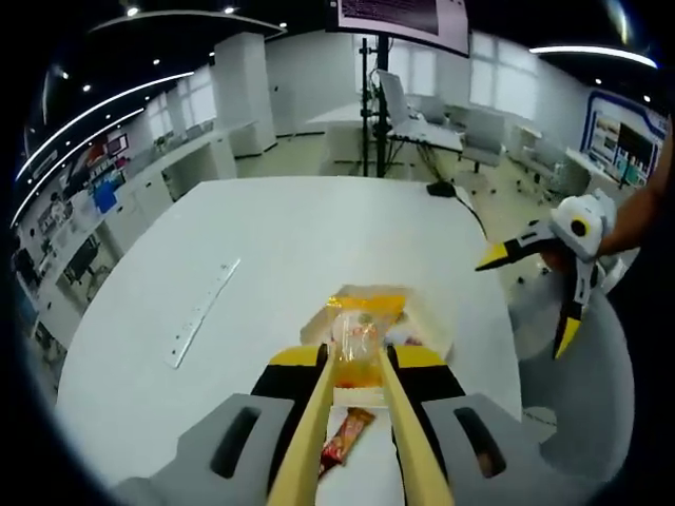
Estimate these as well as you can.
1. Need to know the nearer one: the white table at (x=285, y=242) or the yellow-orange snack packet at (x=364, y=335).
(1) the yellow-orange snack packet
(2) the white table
(1)
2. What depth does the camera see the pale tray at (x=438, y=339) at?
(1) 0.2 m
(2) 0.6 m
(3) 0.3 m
(3)
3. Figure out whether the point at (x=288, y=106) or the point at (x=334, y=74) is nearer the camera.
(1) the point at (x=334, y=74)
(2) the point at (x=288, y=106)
(1)
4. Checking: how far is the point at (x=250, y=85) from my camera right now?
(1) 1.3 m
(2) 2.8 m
(2)
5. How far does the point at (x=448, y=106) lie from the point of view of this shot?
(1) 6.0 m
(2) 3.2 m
(2)
